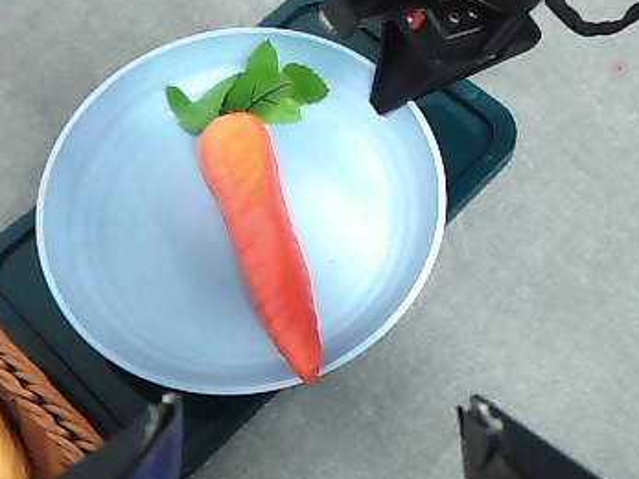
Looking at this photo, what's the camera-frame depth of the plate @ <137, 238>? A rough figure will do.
Around 17 inches.
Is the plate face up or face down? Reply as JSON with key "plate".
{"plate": "face up"}
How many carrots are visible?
Just one
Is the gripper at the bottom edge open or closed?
The gripper is open.
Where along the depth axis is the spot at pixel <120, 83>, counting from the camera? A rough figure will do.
Around 18 inches.
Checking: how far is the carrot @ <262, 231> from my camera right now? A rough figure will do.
Around 15 inches.
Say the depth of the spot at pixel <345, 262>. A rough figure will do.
Around 16 inches.
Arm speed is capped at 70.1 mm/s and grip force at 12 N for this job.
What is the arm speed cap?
70.1 mm/s
